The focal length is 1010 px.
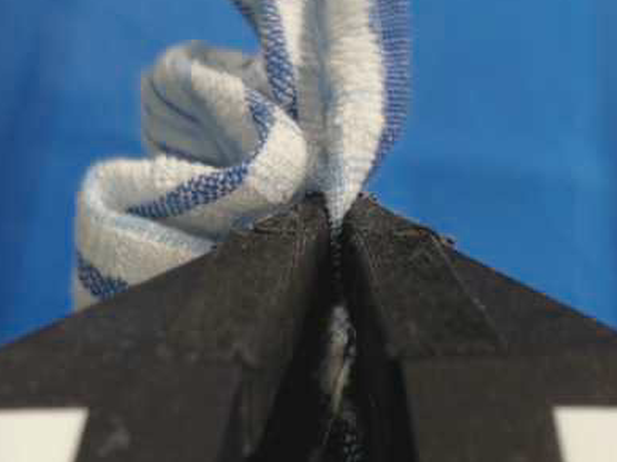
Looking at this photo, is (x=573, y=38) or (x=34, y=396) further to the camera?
(x=573, y=38)

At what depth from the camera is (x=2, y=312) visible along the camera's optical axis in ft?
0.356

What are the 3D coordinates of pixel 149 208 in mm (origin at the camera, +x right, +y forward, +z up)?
(-24, 154, 4)

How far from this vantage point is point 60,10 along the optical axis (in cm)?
49.6

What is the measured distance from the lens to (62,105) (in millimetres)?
471

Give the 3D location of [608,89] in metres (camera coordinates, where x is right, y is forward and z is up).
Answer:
(0.141, 0.467, 0.066)

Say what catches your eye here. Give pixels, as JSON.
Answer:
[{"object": "towel", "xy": [288, 2]}]

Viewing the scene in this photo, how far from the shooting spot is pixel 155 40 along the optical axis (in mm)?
487

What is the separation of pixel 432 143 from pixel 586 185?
7.1 cm

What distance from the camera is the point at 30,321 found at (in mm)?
108

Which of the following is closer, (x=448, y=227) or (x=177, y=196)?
(x=177, y=196)

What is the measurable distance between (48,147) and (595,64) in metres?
0.259

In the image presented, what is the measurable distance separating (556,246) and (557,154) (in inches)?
13.06

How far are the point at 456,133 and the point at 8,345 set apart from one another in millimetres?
374

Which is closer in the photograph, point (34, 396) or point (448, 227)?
point (34, 396)

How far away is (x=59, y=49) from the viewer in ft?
1.593

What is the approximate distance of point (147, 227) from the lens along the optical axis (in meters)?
0.150

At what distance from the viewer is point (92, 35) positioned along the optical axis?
19.23 inches
